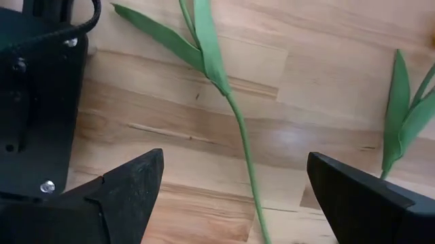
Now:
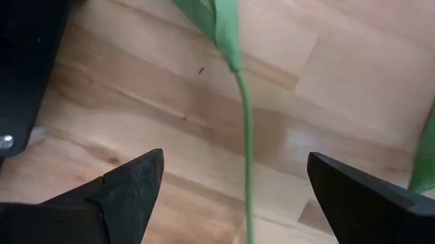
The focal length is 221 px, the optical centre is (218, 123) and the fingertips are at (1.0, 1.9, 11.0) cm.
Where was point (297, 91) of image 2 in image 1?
[278, 99]
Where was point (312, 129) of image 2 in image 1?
[297, 127]
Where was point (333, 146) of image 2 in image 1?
[317, 138]
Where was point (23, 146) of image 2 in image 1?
[63, 187]
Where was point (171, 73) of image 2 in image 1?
[172, 103]
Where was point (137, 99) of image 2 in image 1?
[148, 129]
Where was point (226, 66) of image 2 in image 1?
[218, 91]
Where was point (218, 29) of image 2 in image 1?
[206, 64]
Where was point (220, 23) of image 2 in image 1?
[207, 59]
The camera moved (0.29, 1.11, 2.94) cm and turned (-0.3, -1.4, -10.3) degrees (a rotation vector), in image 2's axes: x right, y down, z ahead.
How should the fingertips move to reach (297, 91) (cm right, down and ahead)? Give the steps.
In image 1: (278, 99)
Lens distortion: small
Corrected for the turn = (278, 99) rotated by (0.3, 1.4, 10.3) degrees = (287, 109)
Disparity in y = 109 - 91 = 18 px
Pixels from centre = 109 - 123 = -14 px
Depth = (focal length × move down - pixels from centre × move ahead) / disparity = (221 × 1.11 - (-14) × 2.94) / 18 = (245.31 - (-41.16)) / 18 = 286.47 / 18 = 15.9 cm
Right of the camera = (x - centre x) × depth / focal length = (297 - 218) × 15.9 / 221 = 5.7 cm
Down from the camera = (y - centre y) × depth / focal length = (91 - 123) × 15.9 / 221 = -2.3 cm
From the fingertips = (right, down, depth) - fingertips = (5.7, -2.3, 15.9) - (1.0, 1.9, 11.0) = (4.7, -4.2, 4.9) cm
Between the fingers? no
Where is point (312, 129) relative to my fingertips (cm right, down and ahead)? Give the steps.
In image 1: (297, 127)
Lens distortion: small
Corrected for the turn = (297, 127) rotated by (0.3, 1.4, 10.3) degrees = (301, 141)
Disparity in y = 141 - 129 = 12 px
Pixels from centre = 141 - 123 = 18 px
Depth = (focal length × move down - pixels from centre × move ahead) / disparity = (221 × 1.11 - 18 × 2.94) / 12 = (245.31 - 52.92) / 12 = 192.39 / 12 = 16.0 cm
Right of the camera = (x - centre x) × depth / focal length = (312 - 218) × 16.0 / 221 = 6.8 cm
Down from the camera = (y - centre y) × depth / focal length = (129 - 123) × 16.0 / 221 = 0.4 cm
From the fingertips = (right, down, depth) - fingertips = (6.8, 0.4, 16.0) - (1.0, 1.9, 11.0) = (5.8, -1.5, 5.0) cm
Between the fingers? no
